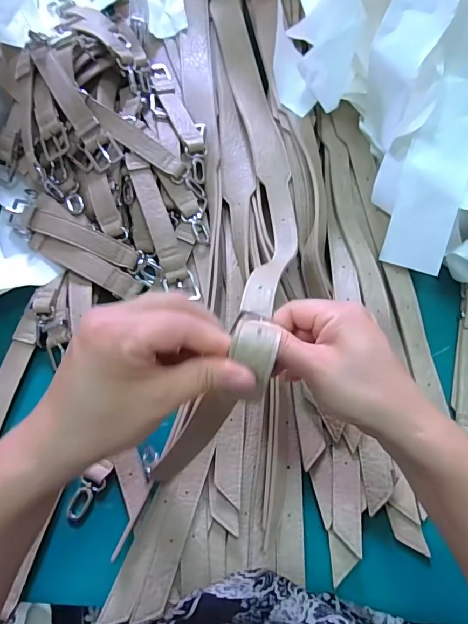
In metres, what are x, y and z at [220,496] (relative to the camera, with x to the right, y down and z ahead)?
(-0.012, 0.161, 0.368)

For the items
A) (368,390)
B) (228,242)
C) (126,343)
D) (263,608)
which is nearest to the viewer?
(126,343)

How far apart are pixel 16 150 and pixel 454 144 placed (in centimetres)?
47.3

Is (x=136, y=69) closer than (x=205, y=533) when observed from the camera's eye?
No

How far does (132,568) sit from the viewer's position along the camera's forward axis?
36.1cm

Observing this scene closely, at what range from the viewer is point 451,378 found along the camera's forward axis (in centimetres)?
41.6

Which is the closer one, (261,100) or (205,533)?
(205,533)

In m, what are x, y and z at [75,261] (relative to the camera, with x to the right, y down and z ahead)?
(-0.166, -0.053, 0.442)

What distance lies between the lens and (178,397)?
0.709ft

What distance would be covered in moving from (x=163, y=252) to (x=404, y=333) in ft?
0.86

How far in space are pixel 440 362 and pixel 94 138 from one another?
1.410 ft

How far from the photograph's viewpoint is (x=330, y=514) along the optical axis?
369 mm

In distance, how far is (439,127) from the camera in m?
0.39

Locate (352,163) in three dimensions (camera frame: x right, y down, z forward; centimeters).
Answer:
(13.7, -17.3, 48.8)

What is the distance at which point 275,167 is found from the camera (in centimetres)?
46.0

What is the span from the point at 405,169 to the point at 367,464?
28.2cm

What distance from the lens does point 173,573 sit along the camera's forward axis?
0.35 m

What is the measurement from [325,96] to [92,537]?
1.612 ft

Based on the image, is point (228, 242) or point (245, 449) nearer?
point (245, 449)

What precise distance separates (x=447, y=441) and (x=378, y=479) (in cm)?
14.8

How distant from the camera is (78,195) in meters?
0.48

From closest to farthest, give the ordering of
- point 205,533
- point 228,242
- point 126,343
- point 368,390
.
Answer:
point 126,343
point 368,390
point 205,533
point 228,242

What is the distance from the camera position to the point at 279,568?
1.179 feet
